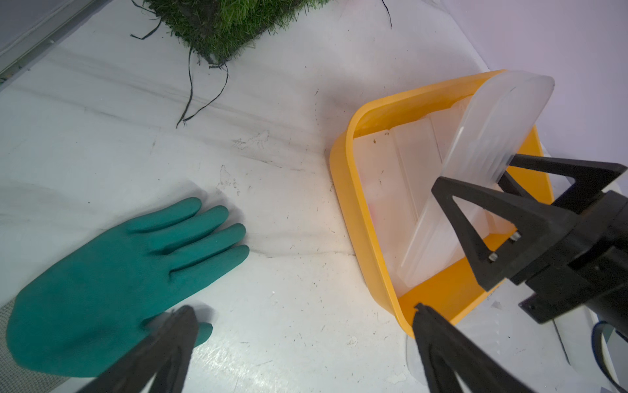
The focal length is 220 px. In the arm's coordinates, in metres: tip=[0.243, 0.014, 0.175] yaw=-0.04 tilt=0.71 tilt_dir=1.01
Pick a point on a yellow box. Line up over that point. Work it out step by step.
Yellow box: at (452, 292)
Spot straight below the gripper: (253, 262)
Gap right in the picture ≈ 0.239 m
Gap up in the picture ≈ -0.043 m
Picture right, in the arm's axes = (cos(yaw), sin(yaw)) = (cos(-0.04), sin(-0.04)) = (0.999, -0.040)
Picture up, in the arm's axes = (-sin(yaw), cos(yaw)) = (0.040, 0.999)
Move = gap right × picture right + gap up × picture up = 0.239 × (0.999, -0.040) + (-0.043) × (0.040, 0.999) = (0.237, -0.053) m
Target = tip + move = (0.243, 0.014) + (0.237, -0.053) = (0.480, -0.039) m
Distance to move = √(0.237² + (-0.053)²) = 0.243 m
Lined up before the move (within 0.02 m)? 0.243 ≥ 0.02, so no
